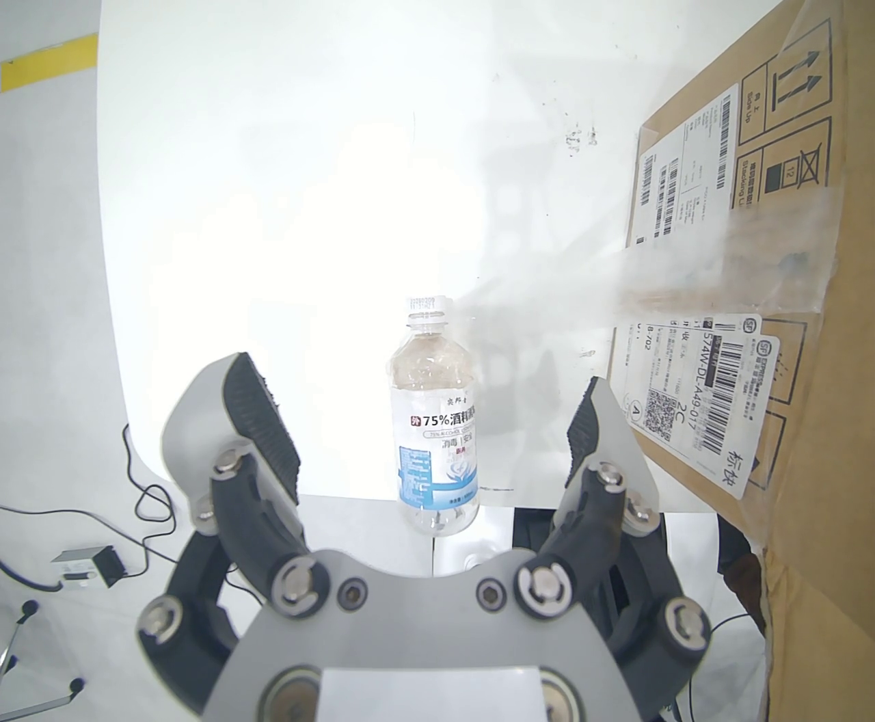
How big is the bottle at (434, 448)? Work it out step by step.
Real size ~ 17.1 cm
Edge pixels: (429, 297), (438, 536)
Size in pixels = sqrt((438 - 429)**2 + (536 - 297)**2) = 239 px
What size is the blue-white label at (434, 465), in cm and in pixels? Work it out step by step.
Real size ~ 8.4 cm
Edge pixels: (432, 390), (436, 509)
Size in pixels = sqrt((436 - 432)**2 + (509 - 390)**2) = 119 px
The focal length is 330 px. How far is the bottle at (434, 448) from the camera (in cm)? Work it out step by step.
Distance from the camera = focal length * real size / size in pixels = 330 * 17.1 / 239 = 23.6 cm
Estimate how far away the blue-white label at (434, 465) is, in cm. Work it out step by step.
Distance from the camera = focal length * real size / size in pixels = 330 * 8.4 / 119 = 23.3 cm
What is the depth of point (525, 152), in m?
0.246
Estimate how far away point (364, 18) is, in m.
0.229
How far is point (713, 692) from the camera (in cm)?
109.1
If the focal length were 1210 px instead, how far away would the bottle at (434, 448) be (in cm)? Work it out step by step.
Distance from the camera = focal length * real size / size in pixels = 1210 * 17.1 / 239 = 86.6 cm
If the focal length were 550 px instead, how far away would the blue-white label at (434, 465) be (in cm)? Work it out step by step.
Distance from the camera = focal length * real size / size in pixels = 550 * 8.4 / 119 = 38.8 cm
